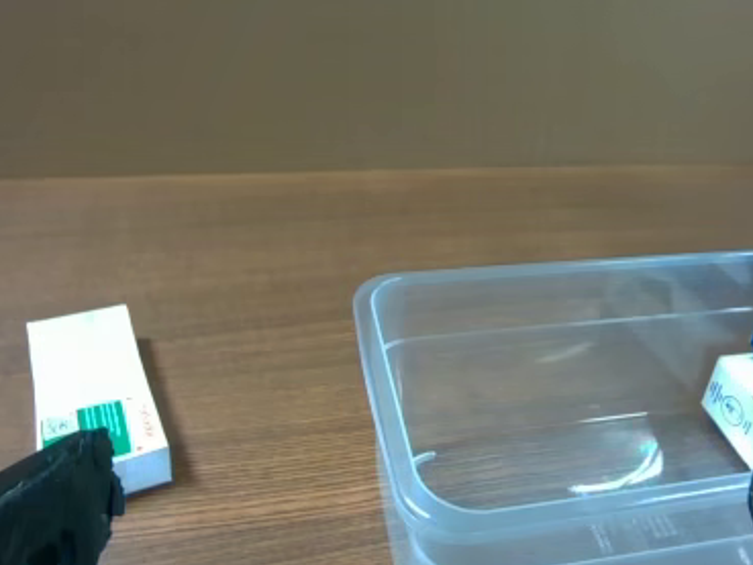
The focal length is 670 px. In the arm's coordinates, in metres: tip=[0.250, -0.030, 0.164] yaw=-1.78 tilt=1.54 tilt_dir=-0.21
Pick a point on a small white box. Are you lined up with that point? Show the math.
Small white box: at (90, 378)
Going straight down, the gripper lands: below the picture
Gap right in the picture ≈ -0.158 m
Gap up in the picture ≈ 0.180 m
Picture right, in the arm's axes = (cos(yaw), sin(yaw)) = (cos(-1.78), sin(-1.78)) = (-0.208, -0.978)
Picture up, in the arm's axes = (-sin(yaw), cos(yaw)) = (0.978, -0.208)
Move = gap right · picture right + gap up · picture up = -0.158 · (-0.208, -0.978) + 0.180 · (0.978, -0.208) = (0.209, 0.117) m
Target = tip + move = (0.250, -0.030) + (0.209, 0.117) = (0.459, 0.087) m
Distance to move = √(0.209² + 0.117²) = 0.240 m
Lined up (within 0.02 m)? 0.240 ≥ 0.02, so no
